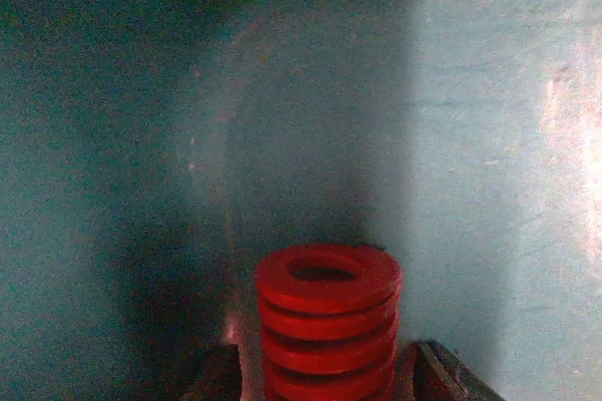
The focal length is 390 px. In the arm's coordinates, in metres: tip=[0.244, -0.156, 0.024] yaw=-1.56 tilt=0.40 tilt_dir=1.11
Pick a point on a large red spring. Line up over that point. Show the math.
Large red spring: pixel (327, 295)
Going straight down, the gripper lands at: (325, 362)
Offset right in the picture: about 0.006 m
Offset up in the picture: about 0.026 m
Picture right, in the arm's axes = (cos(yaw), sin(yaw)) = (cos(-1.56), sin(-1.56)) = (0.011, -1.000)
Picture up, in the arm's axes = (-sin(yaw), cos(yaw)) = (1.000, 0.011)
Move = offset right * picture right + offset up * picture up = 0.006 * (0.011, -1.000) + 0.026 * (1.000, 0.011) = (0.026, -0.006) m
Goal = tip + move = (0.244, -0.156) + (0.026, -0.006) = (0.270, -0.162) m
Distance to move = sqrt(0.026^2 + (-0.006)^2) = 0.027 m
Lined up to begin with (within 0.02 m)? 0.027 >= 0.02, so no
